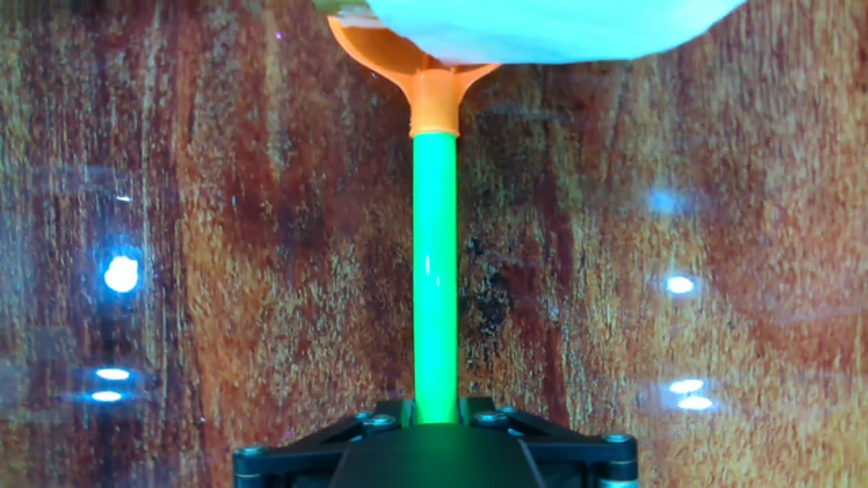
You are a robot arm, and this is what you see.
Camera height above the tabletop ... 30.2 centimetres
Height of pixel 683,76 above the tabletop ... 0.0 centimetres
